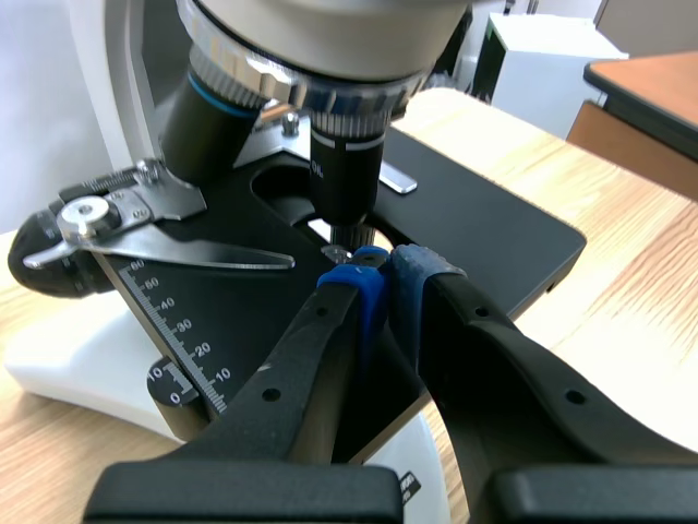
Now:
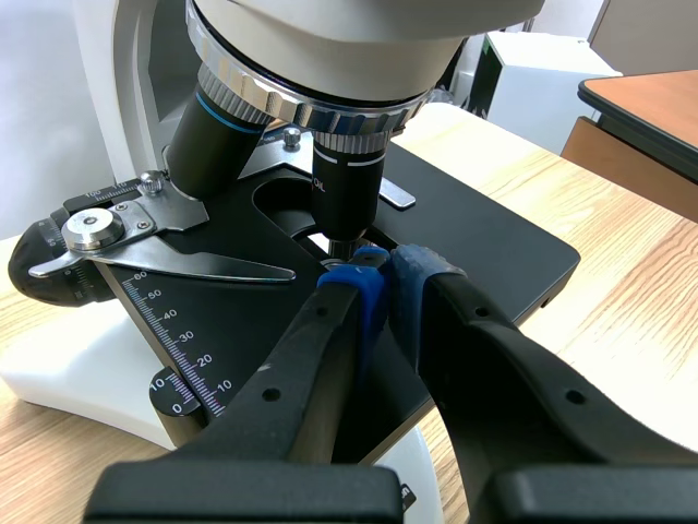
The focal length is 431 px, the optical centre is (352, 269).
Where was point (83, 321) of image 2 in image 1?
[86, 313]
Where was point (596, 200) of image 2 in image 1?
[602, 185]
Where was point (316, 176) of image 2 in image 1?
[314, 160]
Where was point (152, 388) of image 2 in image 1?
[149, 377]
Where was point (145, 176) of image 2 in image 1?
[141, 163]
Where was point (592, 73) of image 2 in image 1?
[598, 56]
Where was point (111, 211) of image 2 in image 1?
[107, 199]
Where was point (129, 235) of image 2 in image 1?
[125, 223]
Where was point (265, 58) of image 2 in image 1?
[257, 35]
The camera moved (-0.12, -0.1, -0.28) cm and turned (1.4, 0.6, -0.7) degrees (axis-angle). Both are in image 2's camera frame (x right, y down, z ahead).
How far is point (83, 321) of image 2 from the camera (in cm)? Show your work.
In image 1: (86, 313)
Lens distortion: small
With the camera's turn undone = (86, 313) rotated by (-1.4, -0.6, 0.7) degrees = (78, 321)
Shift in x = 78 - 83 = -5 px, too small to triangulate
Estimated depth ≈ 27.8 cm
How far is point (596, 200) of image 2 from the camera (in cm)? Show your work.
In image 1: (602, 185)
Lens distortion: small
With the camera's turn undone = (602, 185) rotated by (-1.4, -0.6, 0.7) degrees = (596, 199)
Shift in y = 199 - 200 = -1 px, too small to triangulate
Estimated depth ≈ 54.0 cm
